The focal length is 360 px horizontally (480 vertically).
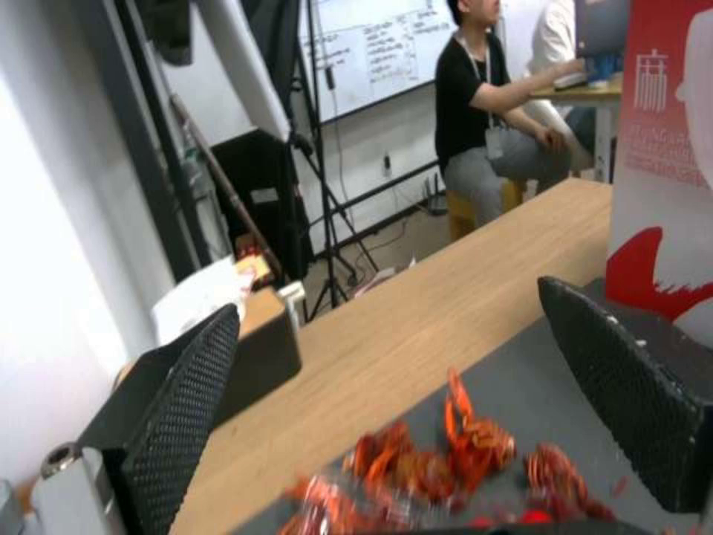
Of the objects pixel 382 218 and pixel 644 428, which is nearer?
pixel 644 428

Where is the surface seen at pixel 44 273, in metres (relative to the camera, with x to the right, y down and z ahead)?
(-0.373, 0.002, 0.430)

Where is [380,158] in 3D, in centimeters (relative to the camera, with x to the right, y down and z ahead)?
(20.4, -67.9, 293.9)

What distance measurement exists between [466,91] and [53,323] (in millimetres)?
1686

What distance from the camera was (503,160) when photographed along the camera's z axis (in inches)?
68.18

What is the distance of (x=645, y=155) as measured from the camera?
14.33 inches

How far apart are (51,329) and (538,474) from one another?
55.3 cm

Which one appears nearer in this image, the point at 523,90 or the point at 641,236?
the point at 641,236

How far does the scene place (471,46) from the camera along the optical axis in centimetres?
170.4

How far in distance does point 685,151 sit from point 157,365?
43.5cm

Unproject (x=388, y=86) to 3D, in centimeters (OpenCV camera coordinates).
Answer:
(23.7, -98.1, 257.7)

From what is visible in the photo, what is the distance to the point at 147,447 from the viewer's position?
0.069m

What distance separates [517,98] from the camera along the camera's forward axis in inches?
62.06

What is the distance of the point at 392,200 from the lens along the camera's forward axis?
306.9 centimetres

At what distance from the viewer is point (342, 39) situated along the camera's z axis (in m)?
2.366

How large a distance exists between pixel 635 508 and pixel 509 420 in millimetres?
112

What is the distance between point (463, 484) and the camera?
1.006ft

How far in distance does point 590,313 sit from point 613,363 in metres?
0.012

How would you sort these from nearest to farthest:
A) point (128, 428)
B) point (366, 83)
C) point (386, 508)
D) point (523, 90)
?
point (128, 428)
point (386, 508)
point (523, 90)
point (366, 83)

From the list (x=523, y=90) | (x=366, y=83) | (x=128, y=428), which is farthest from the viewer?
(x=366, y=83)

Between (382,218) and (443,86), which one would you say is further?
(382,218)

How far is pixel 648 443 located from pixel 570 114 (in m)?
1.882

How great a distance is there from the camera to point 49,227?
436 millimetres
